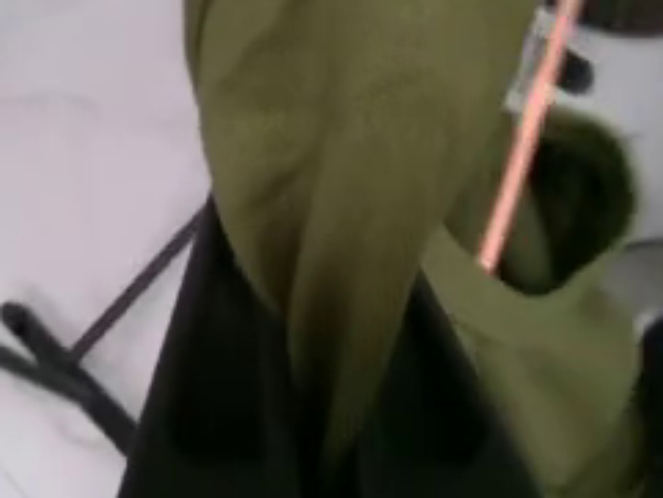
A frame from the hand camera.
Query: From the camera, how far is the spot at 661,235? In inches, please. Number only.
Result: 44.0
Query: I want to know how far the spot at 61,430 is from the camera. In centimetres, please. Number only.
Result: 115.0
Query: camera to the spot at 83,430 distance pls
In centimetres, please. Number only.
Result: 114.4
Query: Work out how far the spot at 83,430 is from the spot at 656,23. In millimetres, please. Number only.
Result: 892
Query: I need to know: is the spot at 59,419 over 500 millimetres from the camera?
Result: Yep
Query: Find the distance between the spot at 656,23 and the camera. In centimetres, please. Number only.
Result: 115.6
